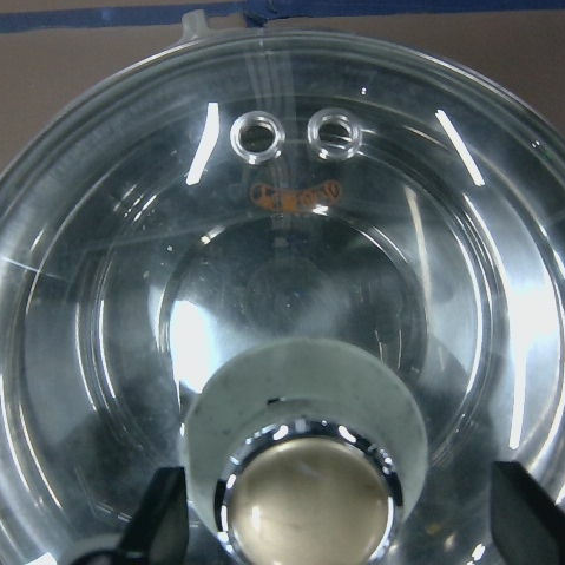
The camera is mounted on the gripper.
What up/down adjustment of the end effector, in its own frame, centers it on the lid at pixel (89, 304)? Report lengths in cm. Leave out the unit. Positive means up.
+3.9
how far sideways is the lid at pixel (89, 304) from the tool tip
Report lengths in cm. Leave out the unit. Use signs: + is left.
+10.0
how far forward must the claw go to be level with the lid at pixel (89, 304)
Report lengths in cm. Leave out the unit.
7.8
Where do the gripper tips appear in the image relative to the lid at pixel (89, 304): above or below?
below
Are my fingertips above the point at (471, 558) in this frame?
yes
